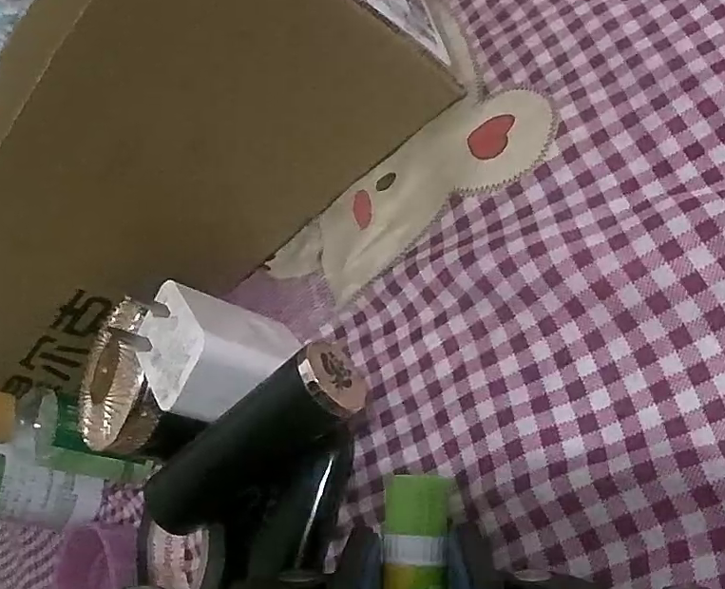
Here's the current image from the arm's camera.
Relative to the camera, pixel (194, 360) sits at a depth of 19cm.
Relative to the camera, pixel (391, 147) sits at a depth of 23cm.
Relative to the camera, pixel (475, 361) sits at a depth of 17cm.
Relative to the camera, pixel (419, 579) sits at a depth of 12cm.
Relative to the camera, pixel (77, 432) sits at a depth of 25cm.
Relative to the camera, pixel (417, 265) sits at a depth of 20cm.
